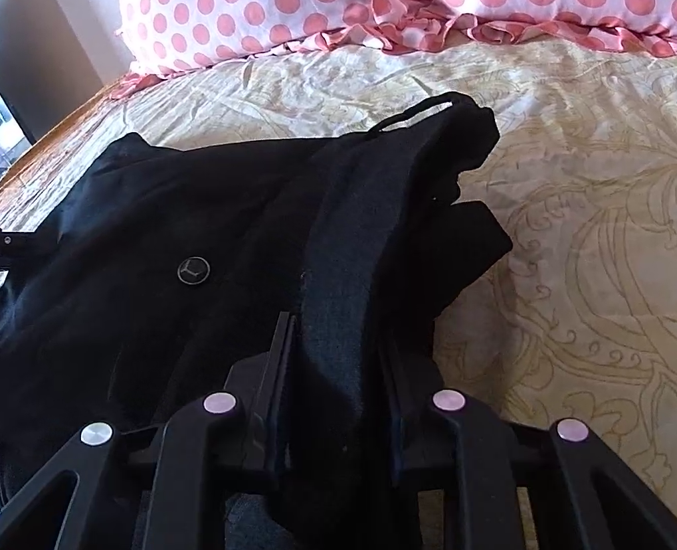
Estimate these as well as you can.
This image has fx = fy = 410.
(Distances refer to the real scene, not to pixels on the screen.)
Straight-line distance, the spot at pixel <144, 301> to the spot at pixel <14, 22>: 39.0 in.
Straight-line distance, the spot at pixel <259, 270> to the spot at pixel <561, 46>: 11.4 in.
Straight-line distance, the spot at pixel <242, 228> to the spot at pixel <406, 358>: 4.0 in.
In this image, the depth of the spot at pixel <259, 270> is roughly 6.1 in.
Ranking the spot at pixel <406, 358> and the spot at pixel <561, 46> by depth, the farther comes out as the spot at pixel <561, 46>.
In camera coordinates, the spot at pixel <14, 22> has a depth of 23.3 in.
